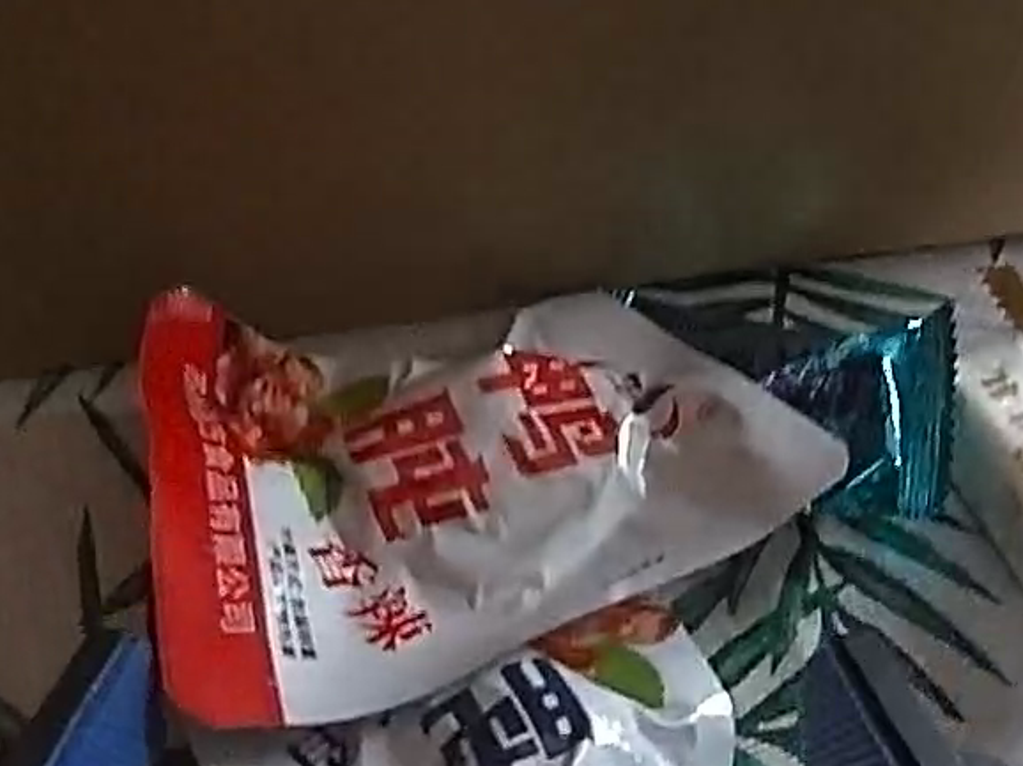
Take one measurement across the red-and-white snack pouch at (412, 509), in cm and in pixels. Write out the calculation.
Real size ≈ 8.0 cm
Edges: (151, 509), (799, 509)
Size in pixels = 799 - 151 = 648 px
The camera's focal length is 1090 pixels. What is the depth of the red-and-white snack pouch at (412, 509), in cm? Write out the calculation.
Distance = focal length × real size / size in pixels = 1090 × 8.0 / 648 = 13.5 cm
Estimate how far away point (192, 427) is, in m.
0.14
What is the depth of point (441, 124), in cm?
15.0
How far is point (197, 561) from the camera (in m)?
0.12
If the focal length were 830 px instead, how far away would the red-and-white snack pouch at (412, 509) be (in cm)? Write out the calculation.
Distance = focal length × real size / size in pixels = 830 × 8.0 / 648 = 10.2 cm
